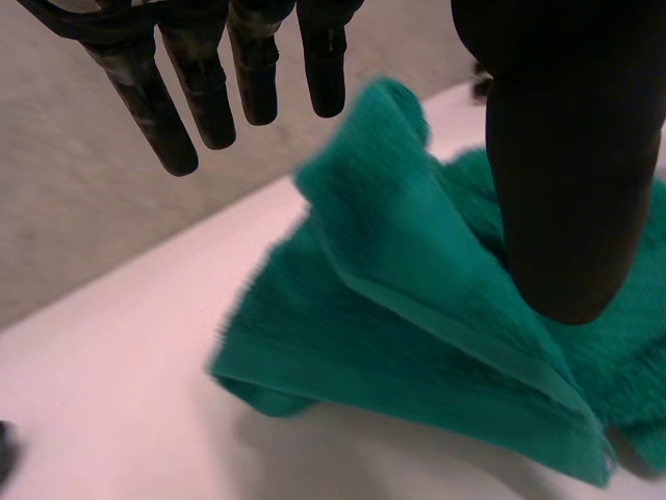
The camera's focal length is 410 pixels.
Operator: Out of the spot at [85, 270] and the spot at [266, 223], which is closer in?
Robot: the spot at [266, 223]
